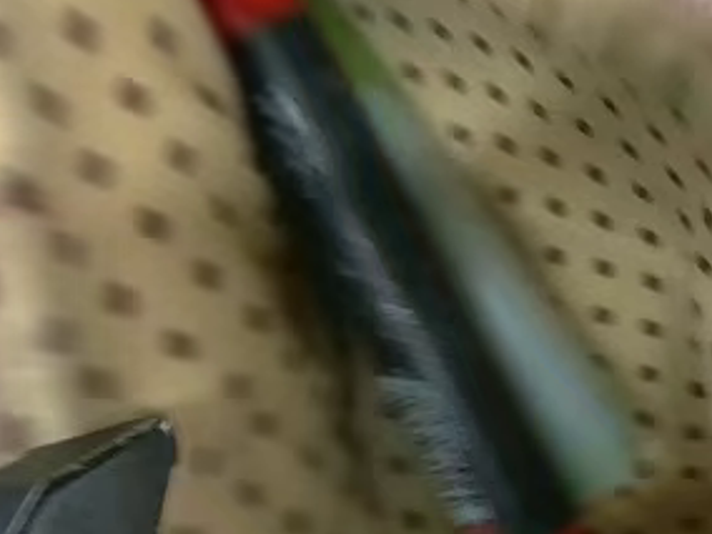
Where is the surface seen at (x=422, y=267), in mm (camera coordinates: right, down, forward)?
(10, 0, 140)

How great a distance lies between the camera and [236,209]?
0.442 feet

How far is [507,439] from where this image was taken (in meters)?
0.136

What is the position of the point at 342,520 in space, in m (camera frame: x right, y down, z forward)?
(-0.002, 0.036, 0.139)

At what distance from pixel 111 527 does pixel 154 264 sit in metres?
0.041

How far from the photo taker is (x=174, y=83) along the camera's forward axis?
0.410 feet

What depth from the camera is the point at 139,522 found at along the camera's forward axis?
0.088 metres

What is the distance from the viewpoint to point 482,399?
136mm

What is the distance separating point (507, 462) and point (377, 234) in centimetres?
3.7

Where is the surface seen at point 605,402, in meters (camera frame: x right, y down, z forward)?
(0.038, 0.021, 0.146)

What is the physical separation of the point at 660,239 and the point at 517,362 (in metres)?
0.032

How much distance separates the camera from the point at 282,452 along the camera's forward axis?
13.3 centimetres

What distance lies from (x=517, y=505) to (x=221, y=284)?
0.165 feet

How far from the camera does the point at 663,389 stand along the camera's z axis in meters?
0.151

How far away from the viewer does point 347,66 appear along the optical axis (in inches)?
5.62

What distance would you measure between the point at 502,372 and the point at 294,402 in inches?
1.16

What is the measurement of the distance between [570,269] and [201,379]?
0.063 meters

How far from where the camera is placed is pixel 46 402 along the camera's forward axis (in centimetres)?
9.9
